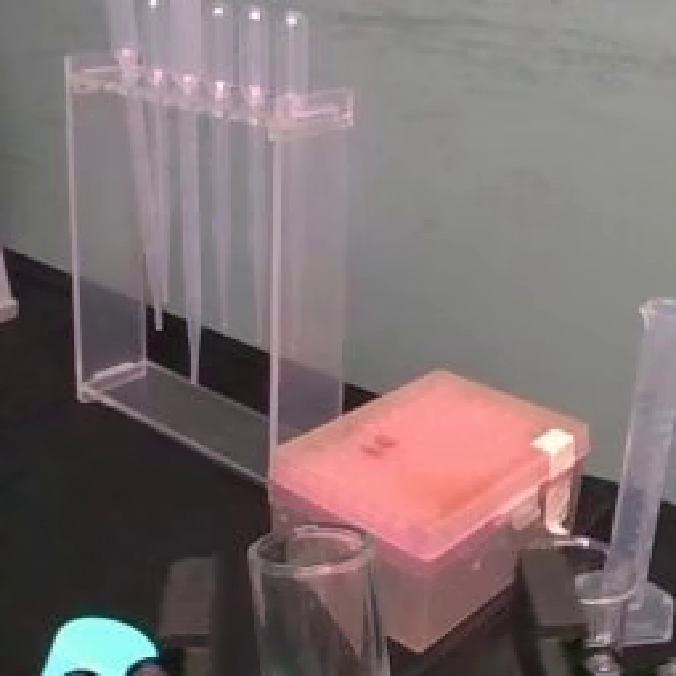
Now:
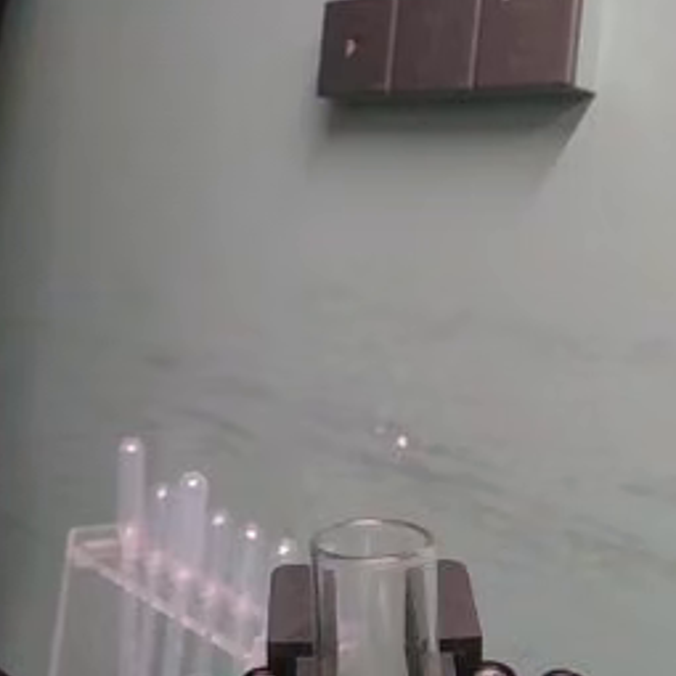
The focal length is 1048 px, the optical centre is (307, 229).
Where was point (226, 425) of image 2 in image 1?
hidden
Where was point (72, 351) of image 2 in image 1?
out of view
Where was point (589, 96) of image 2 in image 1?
out of view
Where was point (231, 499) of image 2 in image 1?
hidden
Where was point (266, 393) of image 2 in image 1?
out of view
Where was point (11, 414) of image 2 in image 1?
out of view
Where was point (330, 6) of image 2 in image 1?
out of view
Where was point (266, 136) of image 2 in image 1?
out of view
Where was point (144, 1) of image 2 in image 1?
out of view
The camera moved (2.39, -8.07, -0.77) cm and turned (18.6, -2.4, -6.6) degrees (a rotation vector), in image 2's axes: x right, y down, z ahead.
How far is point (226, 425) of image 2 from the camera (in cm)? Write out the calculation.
Match in image 1: hidden, so can't triangulate
Depth by eye ≈ 104.2 cm
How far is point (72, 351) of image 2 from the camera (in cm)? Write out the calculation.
Match in image 1: out of view, so can't triangulate
Depth by eye ≈ 125.0 cm
